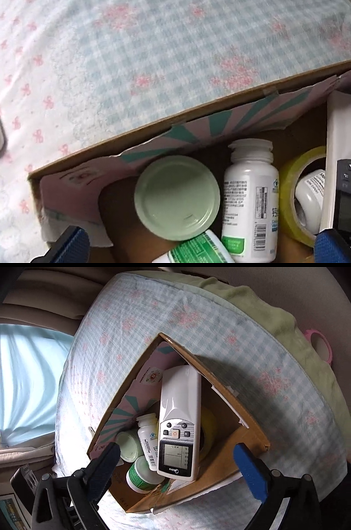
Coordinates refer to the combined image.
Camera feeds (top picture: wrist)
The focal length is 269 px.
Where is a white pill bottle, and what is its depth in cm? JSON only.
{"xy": [251, 201], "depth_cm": 21.3}
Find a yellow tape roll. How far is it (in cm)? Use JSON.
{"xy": [290, 186], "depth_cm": 22.5}
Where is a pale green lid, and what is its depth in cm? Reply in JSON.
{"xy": [177, 196], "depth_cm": 21.4}
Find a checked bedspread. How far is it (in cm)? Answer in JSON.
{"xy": [125, 18], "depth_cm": 28.2}
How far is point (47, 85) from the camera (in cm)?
26.1
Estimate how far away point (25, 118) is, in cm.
25.3
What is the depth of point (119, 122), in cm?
26.2
